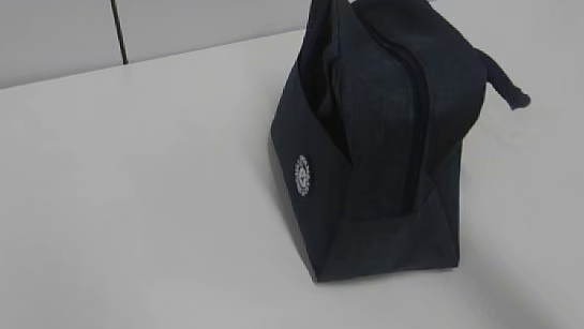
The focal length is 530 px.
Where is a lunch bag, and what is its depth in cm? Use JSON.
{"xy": [384, 139], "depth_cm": 33.4}
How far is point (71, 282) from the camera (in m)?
0.411
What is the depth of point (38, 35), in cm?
59.3
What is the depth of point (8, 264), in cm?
42.7
